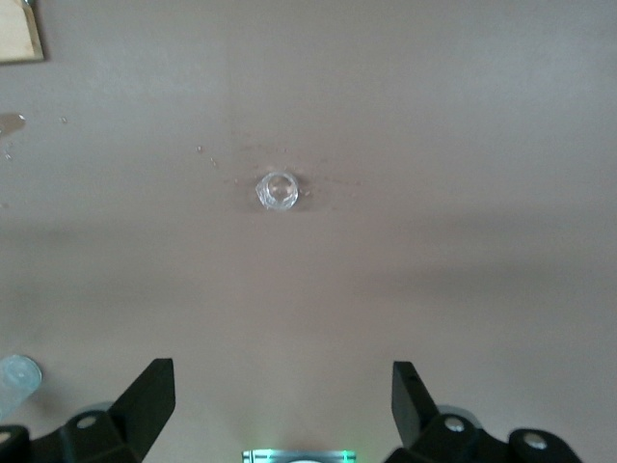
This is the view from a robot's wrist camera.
I'd like the distance from the camera to the spot at pixel x=205, y=156. 512 mm
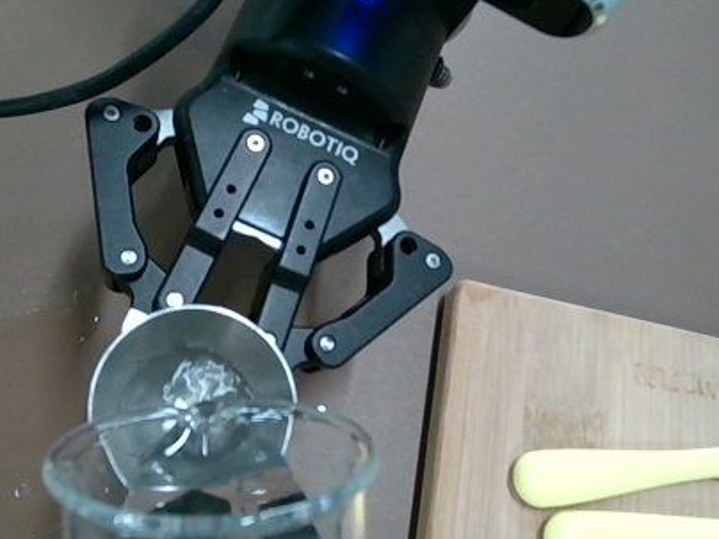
I'd like the distance from the camera to the spot at pixel x=394, y=527. 286 mm
